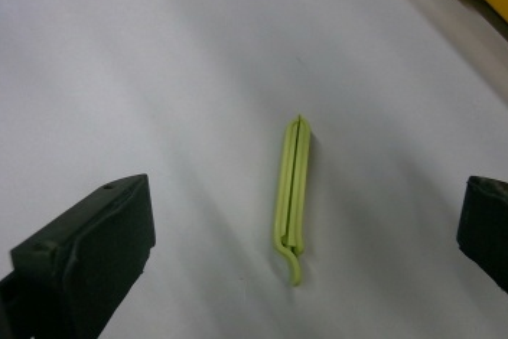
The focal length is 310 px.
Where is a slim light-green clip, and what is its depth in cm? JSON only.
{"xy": [295, 194], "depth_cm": 12.1}
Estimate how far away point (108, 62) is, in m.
0.14
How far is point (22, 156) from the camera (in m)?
0.13
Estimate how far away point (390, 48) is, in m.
0.17
